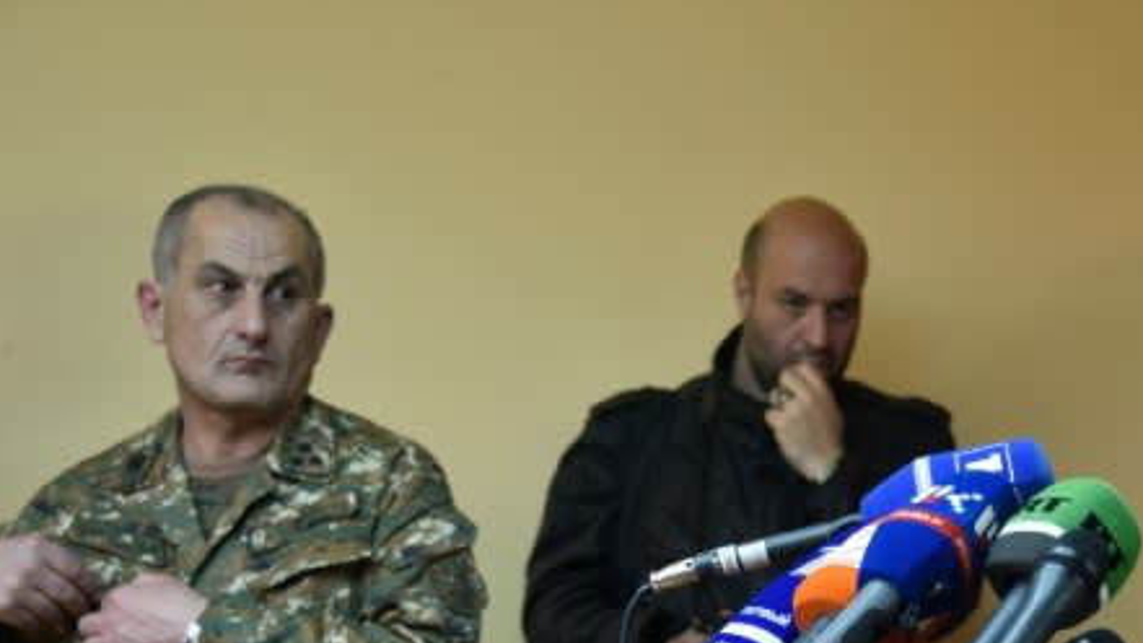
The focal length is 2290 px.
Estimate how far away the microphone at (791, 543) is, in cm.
165.1
